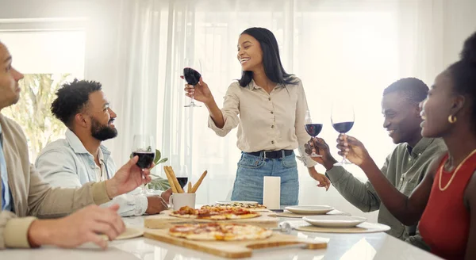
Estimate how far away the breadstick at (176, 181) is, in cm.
191.4
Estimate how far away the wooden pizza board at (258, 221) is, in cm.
149.2
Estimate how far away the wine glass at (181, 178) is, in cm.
201.6
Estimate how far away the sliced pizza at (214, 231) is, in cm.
120.2
